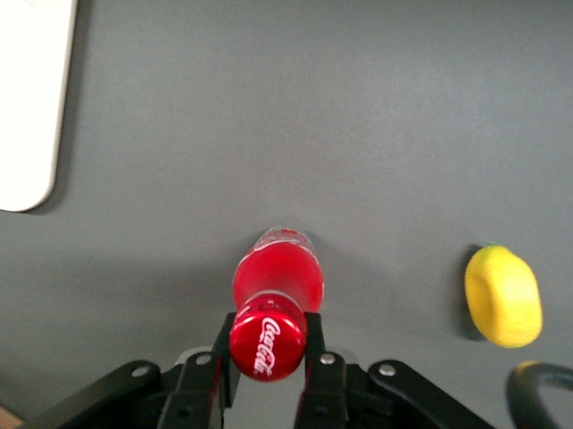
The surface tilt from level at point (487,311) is 84 degrees.
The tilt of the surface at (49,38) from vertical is 88 degrees.
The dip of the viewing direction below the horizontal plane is 86 degrees.
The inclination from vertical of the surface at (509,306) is 74 degrees.
